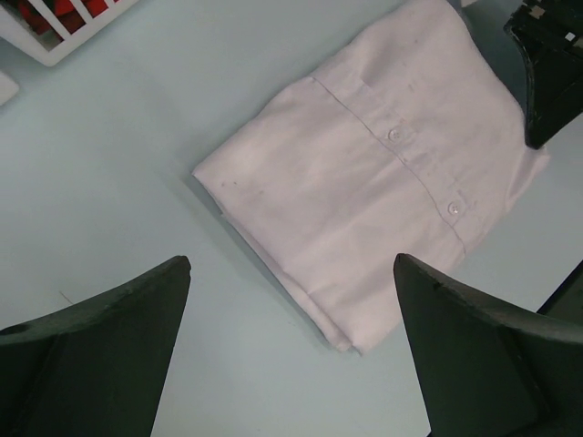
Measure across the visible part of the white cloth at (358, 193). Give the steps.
Real size ≈ 27.9 cm
Endpoints: (268, 268), (496, 79)
Size in pixels = sqrt((496 - 268)^2 + (268 - 79)^2) = 296 px
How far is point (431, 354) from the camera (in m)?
0.111
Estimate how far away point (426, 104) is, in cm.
31.3
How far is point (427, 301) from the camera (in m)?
0.114
